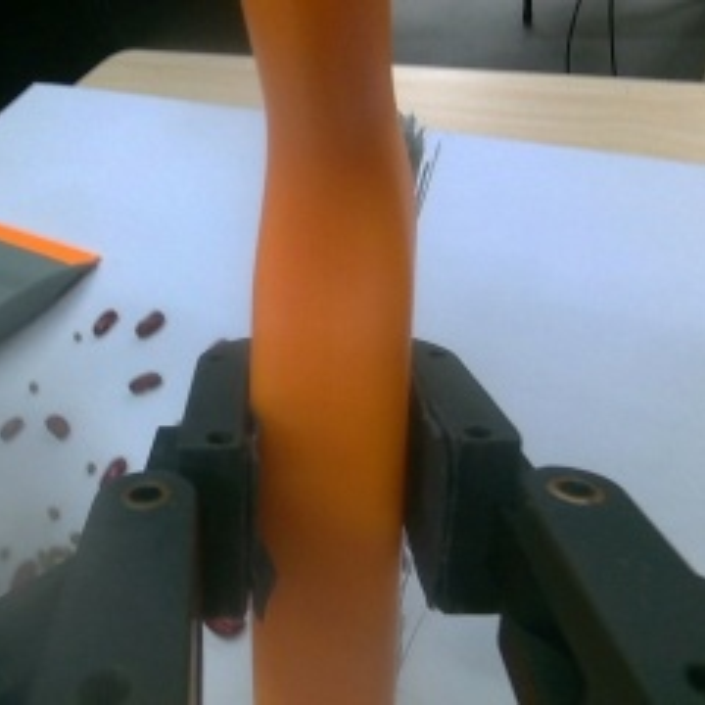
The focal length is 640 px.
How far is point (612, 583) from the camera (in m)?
0.054
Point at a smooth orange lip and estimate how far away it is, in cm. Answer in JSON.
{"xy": [10, 236], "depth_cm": 42.0}
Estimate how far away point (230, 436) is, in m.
0.076
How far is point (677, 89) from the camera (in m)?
0.370
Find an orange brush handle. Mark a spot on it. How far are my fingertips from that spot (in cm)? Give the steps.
Where the fingertips would meet: pixel (313, 388), depth ~ 11.2 cm
Orange brush handle: pixel (330, 309), depth ~ 7.8 cm
Forward = object depth - fingertip depth = 7.8 - 11.2 = -3.4 cm
Right of the fingertips ~ -0.1 cm
Down from the fingertips ~ -1.2 cm
Total distance = sqrt(forward**2 + right**2 + down**2) = sqrt((-3.4)**2 + (-0.1)**2 + (-1.2)**2) = 3.6 cm
